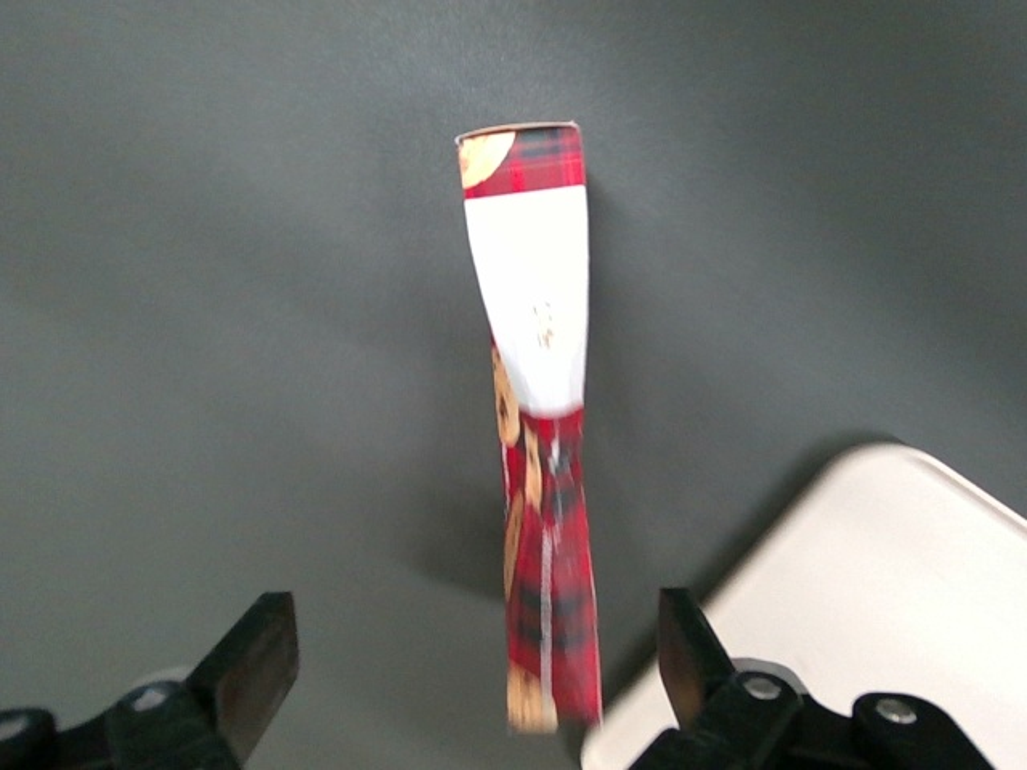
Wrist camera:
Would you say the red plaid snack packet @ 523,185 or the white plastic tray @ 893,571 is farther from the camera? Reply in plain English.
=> The white plastic tray sits farther back.
